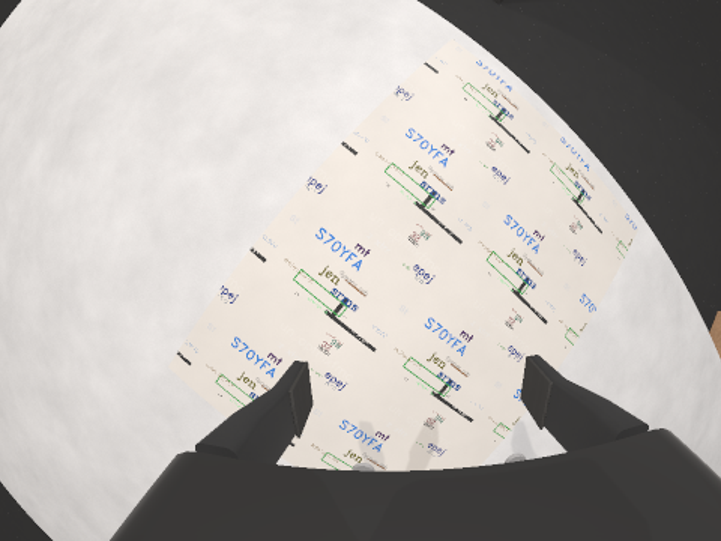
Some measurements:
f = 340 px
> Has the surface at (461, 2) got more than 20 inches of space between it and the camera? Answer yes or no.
yes
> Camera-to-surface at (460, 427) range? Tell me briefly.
Approximately 7.8 inches.
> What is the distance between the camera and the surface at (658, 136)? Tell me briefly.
Roughly 36.4 inches.
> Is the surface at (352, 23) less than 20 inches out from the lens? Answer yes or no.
yes
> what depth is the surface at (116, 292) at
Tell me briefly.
About 7.4 inches.
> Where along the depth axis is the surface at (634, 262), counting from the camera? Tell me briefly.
Maybe 8.1 inches.
